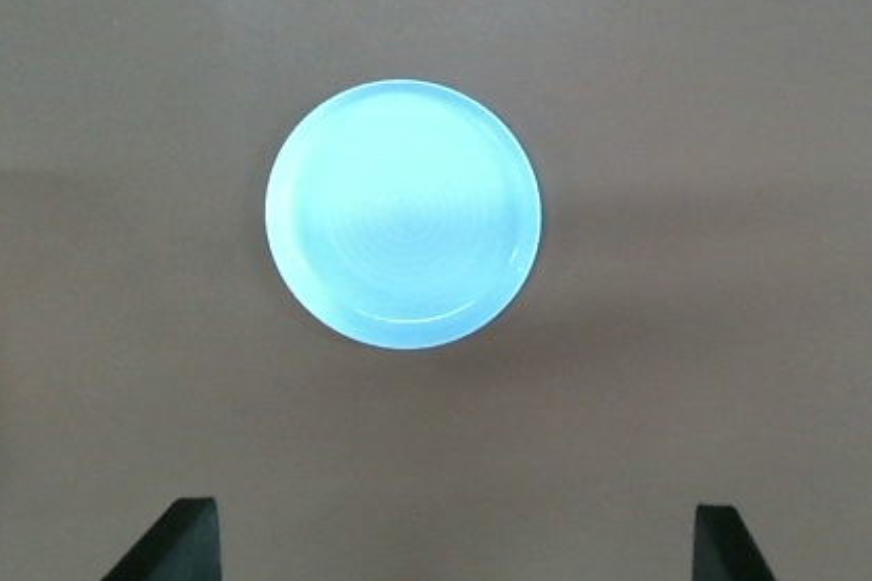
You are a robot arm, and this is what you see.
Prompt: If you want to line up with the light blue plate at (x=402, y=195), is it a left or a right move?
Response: left

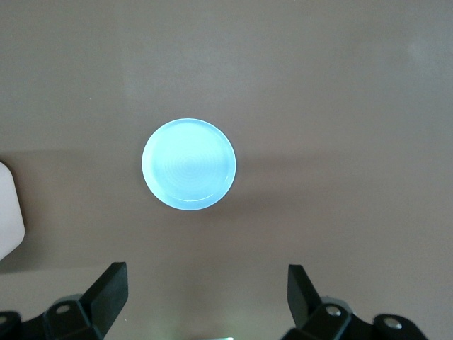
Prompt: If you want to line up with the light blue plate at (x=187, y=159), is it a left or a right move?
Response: left

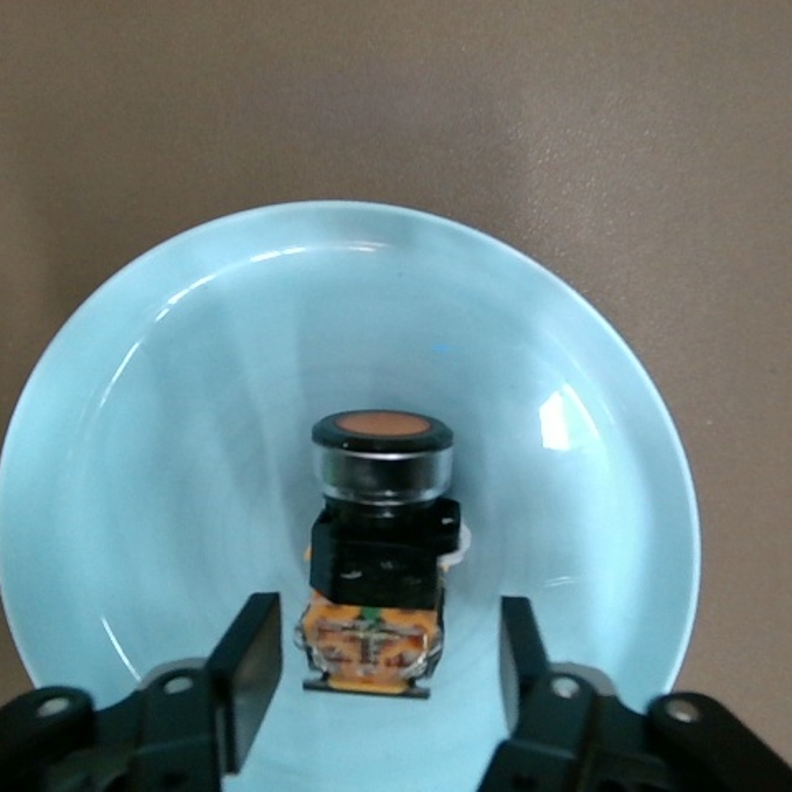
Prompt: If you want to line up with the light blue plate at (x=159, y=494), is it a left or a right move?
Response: left

